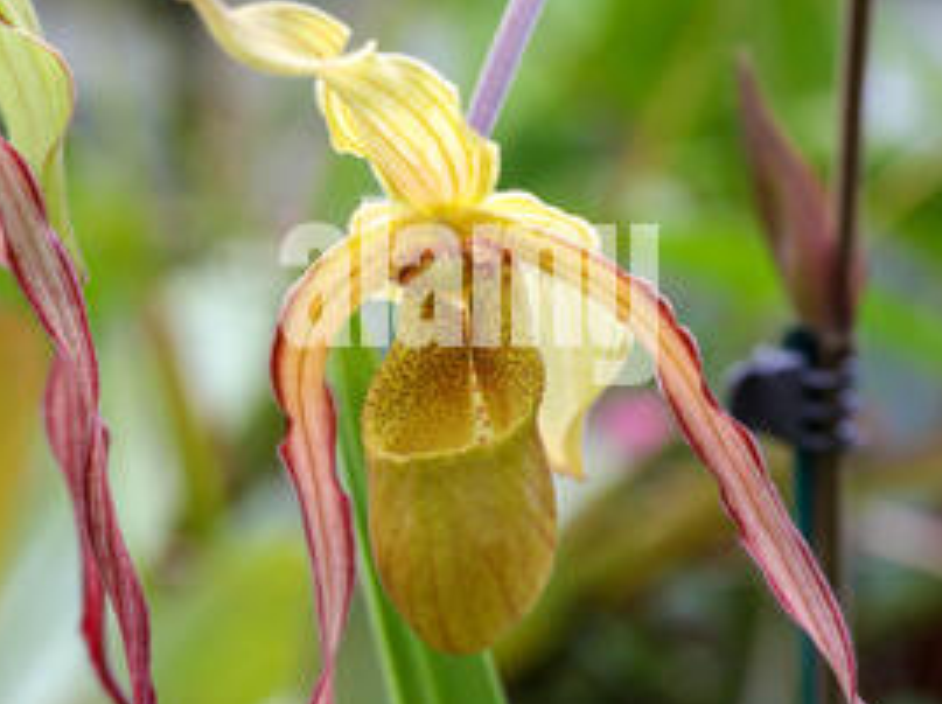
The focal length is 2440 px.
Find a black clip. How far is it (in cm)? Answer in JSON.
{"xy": [796, 394], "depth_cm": 36.9}
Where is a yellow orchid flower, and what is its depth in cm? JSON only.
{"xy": [481, 383], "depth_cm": 35.0}
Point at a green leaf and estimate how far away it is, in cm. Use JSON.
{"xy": [435, 681], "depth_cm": 36.6}
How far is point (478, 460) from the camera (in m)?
0.332
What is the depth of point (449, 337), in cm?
34.9
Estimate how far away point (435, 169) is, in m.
0.333
